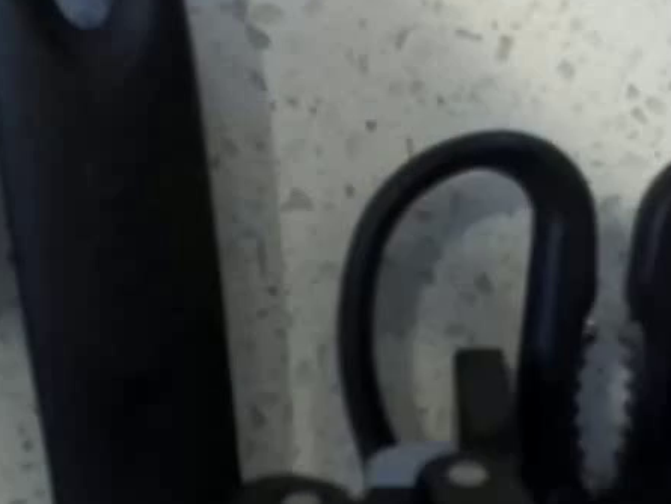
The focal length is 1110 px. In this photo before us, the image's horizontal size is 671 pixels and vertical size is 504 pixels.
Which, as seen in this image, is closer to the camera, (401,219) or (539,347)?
(539,347)

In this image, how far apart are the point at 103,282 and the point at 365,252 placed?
4.4 centimetres

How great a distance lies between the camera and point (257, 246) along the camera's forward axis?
177mm

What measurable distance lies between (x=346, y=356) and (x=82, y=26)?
0.205 ft

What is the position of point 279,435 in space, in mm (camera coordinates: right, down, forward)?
(-9, 30, 178)

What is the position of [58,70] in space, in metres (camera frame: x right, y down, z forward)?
(-0.035, -0.023, 0.146)

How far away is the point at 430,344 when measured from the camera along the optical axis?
0.186 metres

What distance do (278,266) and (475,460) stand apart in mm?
61

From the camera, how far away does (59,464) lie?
0.149 metres

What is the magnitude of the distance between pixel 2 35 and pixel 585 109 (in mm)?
98

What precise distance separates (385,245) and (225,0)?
45 millimetres

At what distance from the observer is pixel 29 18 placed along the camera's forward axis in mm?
146

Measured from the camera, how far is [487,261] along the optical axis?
189mm

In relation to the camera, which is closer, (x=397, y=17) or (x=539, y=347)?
(x=539, y=347)

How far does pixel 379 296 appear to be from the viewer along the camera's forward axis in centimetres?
18.4

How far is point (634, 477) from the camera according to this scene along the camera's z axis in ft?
0.562

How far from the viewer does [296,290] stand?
179mm

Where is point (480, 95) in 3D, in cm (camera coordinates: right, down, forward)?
(2.5, -2.6, 18.8)

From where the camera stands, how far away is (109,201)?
0.147 metres

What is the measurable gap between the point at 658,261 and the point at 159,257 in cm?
7.8
